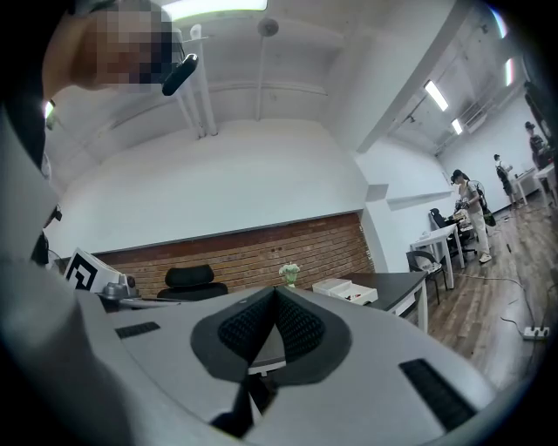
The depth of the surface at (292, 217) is 1273 millimetres.
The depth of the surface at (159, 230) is 1040 millimetres.
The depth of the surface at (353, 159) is 1425 millimetres.
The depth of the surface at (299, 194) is 1367 millimetres.
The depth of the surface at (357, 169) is 1395 millimetres.
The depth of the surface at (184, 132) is 1490 millimetres.
